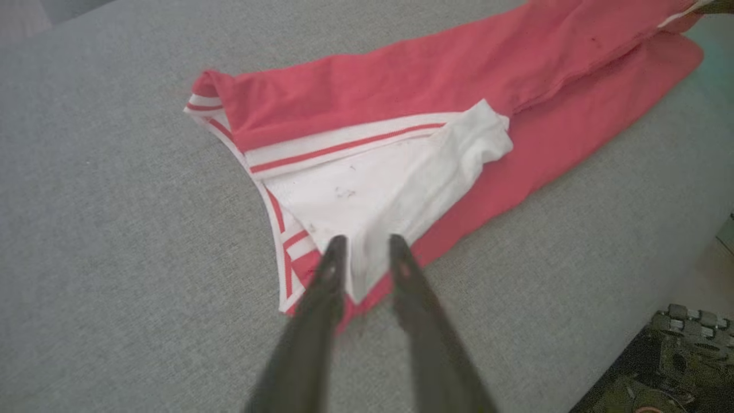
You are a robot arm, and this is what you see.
1. Between the garment at (401, 86) and the spot at (152, 389), which is further from where the shot was taken? Return JSON.
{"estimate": "garment at (401, 86)"}
2. what's the real distance the garment at (401, 86) to the spot at (622, 389)
(in m) Return JSON.
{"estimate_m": 0.500}
3. which one closer to camera, the spot at (87, 346) or the spot at (573, 139)? Return JSON.
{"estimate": "spot at (87, 346)"}
4. Find the depth of the spot at (622, 389). (in m) Return JSON.
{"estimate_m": 0.369}
5. Which of these is closer to the viewer: the spot at (671, 162) or the spot at (82, 124)? Return JSON.
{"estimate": "spot at (82, 124)"}
